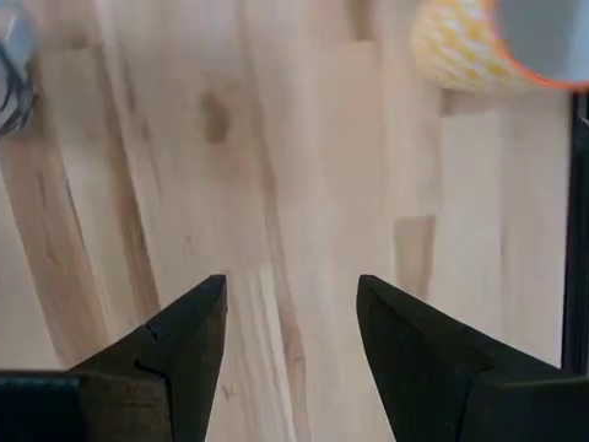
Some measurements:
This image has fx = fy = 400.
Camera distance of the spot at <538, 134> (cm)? 29.7 centimeters
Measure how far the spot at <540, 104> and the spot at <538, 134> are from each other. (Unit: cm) 2.0 centimeters
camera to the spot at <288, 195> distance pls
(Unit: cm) 28.5 centimeters
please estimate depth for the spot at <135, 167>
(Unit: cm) 26.8 centimeters
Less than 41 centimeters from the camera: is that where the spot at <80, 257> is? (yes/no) yes
